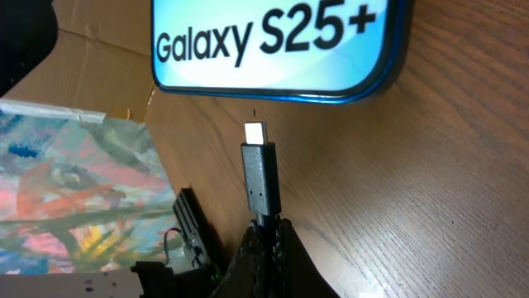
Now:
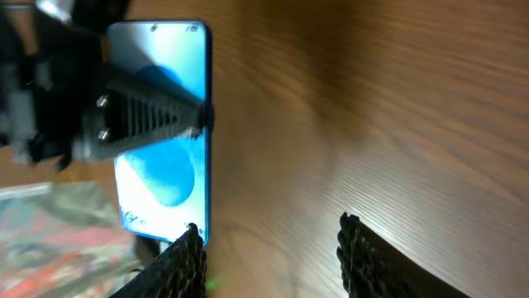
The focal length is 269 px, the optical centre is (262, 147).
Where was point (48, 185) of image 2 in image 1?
[101, 116]
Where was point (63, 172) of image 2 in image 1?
[119, 107]
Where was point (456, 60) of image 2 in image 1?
out of view
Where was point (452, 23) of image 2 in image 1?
out of view
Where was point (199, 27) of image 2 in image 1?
out of view
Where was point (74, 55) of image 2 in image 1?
out of view
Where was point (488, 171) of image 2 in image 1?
out of view
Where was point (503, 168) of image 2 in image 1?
out of view
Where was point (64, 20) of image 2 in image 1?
out of view
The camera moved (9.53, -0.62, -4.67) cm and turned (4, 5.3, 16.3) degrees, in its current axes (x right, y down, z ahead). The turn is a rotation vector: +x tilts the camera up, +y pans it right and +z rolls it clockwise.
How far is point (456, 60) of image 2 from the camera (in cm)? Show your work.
Match in image 1: out of view, so can't triangulate
Depth by eye: about 21.7 cm
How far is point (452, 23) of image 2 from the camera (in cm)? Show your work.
Match in image 1: out of view, so can't triangulate
Depth by eye: about 21.7 cm
